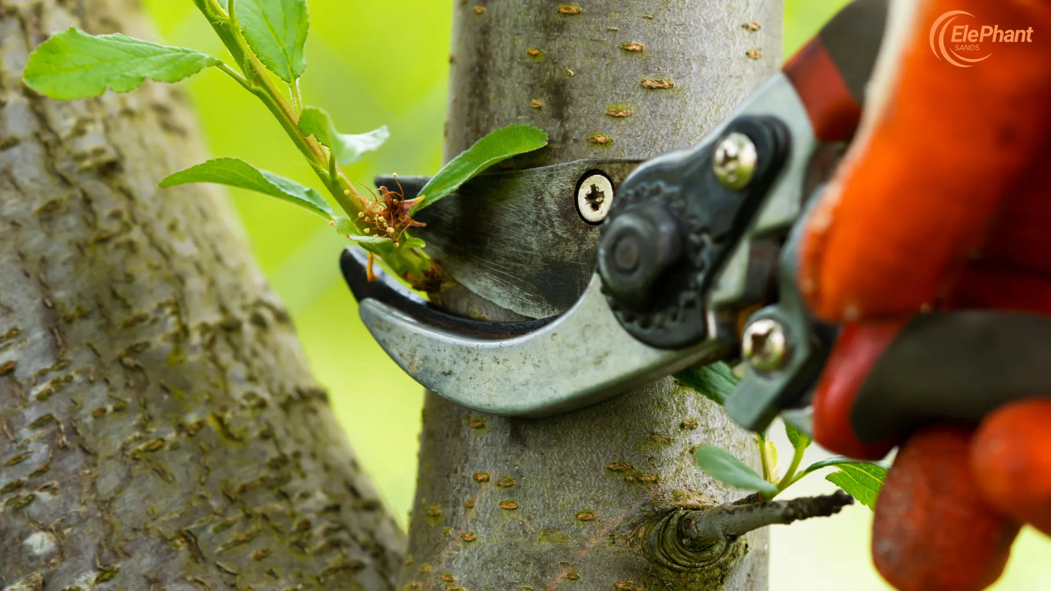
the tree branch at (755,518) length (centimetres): 3.2
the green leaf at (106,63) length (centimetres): 3.6
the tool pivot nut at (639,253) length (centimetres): 1.8
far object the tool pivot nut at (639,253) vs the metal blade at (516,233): metal blade
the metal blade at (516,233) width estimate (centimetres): 2.9
